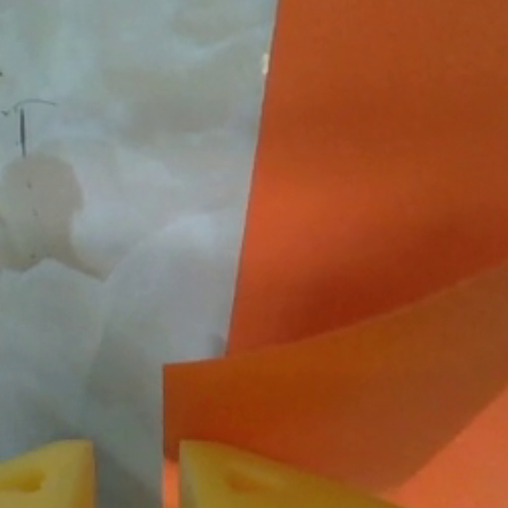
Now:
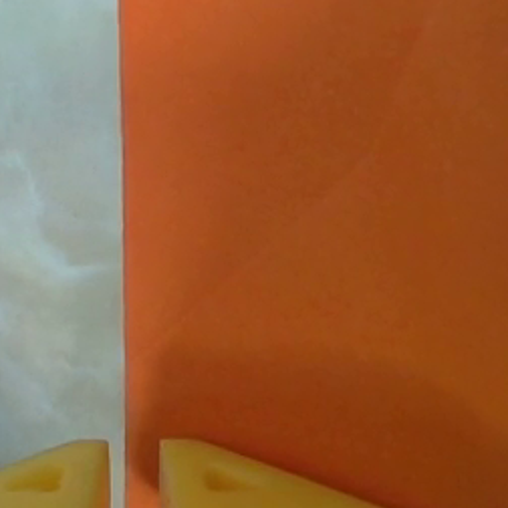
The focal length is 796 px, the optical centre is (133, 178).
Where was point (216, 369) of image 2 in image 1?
[338, 84]
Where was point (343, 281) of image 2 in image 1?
out of view
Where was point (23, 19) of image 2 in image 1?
out of view
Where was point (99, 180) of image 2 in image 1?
out of view
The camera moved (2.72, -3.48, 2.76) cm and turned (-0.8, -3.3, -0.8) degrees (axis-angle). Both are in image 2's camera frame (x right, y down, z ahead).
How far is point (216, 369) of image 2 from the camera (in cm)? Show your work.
Match in image 1: (338, 84)
Lens distortion: small
With the camera's turn undone = (338, 84) rotated by (0.8, 3.3, 0.8) degrees = (389, 74)
Parallax in y = 74 - 369 = -295 px
Pixels from centre = 74 - 178 = -104 px
Depth = (focal length * move down - pixels from centre * move ahead) / parallax = (796 * (-3.48) - (-104) * 2.76) / (-295) = (-2770.08 - (-287.04)) / (-295) = -2483.04 / (-295) = 8.4 cm
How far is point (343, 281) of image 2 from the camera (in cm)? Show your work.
Match in image 1: out of view, so can't triangulate
Estimated depth: about 7.0 cm
